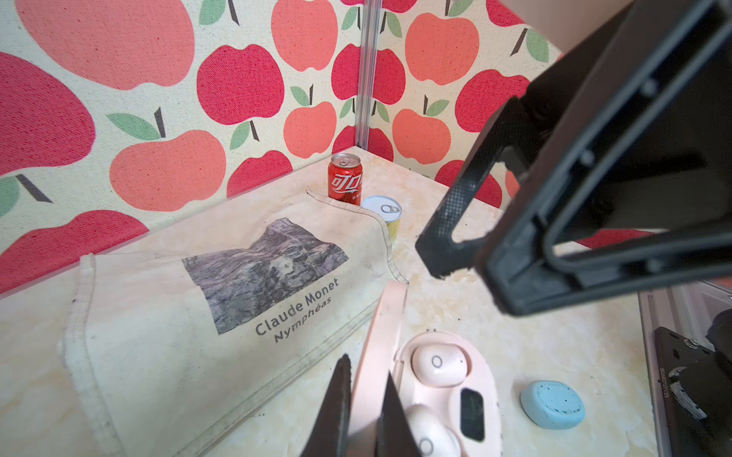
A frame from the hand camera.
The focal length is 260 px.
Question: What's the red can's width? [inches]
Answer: 2.4

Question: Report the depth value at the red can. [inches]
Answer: 17.7

